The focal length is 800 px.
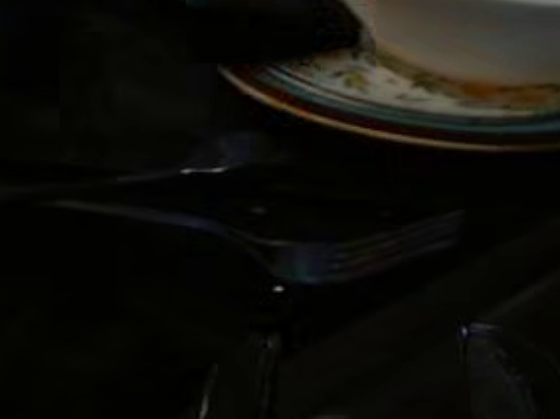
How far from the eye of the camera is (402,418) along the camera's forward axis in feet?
0.867

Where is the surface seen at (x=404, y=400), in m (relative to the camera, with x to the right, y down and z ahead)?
(0.042, 0.064, 0.265)

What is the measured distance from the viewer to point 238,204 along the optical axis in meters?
0.287

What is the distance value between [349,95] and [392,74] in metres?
0.043

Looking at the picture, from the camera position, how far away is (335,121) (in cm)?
32.4

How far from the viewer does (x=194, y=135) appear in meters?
0.323

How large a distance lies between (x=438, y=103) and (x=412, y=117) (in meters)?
0.026

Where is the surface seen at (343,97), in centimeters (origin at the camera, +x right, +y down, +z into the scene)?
(2.6, -4.7, 33.4)

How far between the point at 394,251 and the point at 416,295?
0.056ft

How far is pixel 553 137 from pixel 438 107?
4.9 centimetres

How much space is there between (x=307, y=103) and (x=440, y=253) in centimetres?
8.5

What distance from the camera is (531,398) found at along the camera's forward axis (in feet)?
0.277

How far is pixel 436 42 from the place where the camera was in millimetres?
349

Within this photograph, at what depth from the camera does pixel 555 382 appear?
9.0cm

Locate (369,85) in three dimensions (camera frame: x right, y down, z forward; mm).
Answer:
(39, -55, 352)

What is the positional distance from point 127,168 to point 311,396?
0.359ft

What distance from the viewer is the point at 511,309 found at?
1.006 feet

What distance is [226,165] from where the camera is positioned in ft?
1.010

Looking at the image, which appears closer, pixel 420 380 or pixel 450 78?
pixel 420 380
